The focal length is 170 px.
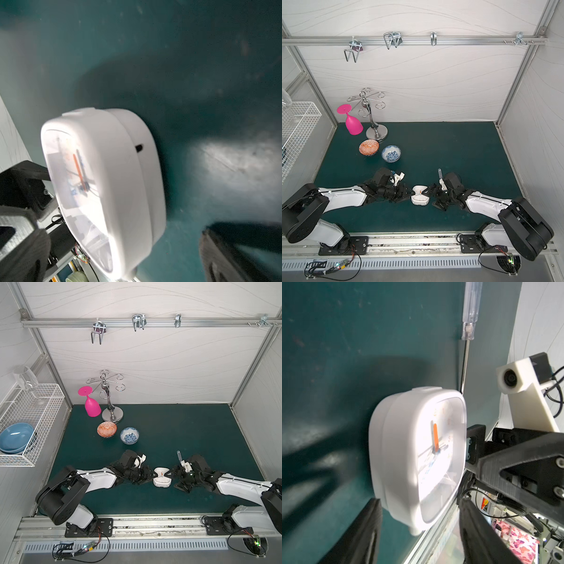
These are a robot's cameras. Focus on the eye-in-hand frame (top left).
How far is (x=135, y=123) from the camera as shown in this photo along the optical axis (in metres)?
0.098

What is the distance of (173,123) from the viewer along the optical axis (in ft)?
0.299

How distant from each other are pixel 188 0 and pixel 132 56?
34 mm

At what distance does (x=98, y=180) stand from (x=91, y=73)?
76mm

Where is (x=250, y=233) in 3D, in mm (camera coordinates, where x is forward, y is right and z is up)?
(85, 48, -39)

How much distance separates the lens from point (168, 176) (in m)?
0.107

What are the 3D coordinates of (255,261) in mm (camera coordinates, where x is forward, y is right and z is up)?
(89, 53, -53)

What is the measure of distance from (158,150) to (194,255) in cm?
6.9

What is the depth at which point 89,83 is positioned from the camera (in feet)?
0.415

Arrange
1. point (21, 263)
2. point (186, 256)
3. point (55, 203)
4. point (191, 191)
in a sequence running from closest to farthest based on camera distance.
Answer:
point (21, 263) < point (191, 191) < point (186, 256) < point (55, 203)

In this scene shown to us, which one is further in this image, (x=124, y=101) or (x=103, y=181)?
(x=124, y=101)

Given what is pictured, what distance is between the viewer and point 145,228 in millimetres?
96

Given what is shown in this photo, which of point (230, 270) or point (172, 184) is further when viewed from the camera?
point (172, 184)

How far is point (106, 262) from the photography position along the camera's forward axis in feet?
0.363

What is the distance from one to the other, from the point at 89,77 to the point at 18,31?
144mm

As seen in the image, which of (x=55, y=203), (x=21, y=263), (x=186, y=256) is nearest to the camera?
(x=21, y=263)

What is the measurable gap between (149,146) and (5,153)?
2.180 ft

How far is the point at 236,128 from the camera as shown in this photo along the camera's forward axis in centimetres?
7.3

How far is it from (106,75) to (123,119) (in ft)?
0.108

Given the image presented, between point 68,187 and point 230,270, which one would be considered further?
point 68,187

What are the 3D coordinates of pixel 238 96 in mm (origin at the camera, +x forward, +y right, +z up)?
(69, 35, 15)

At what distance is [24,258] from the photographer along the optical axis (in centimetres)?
6.7

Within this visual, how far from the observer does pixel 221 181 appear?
86 millimetres
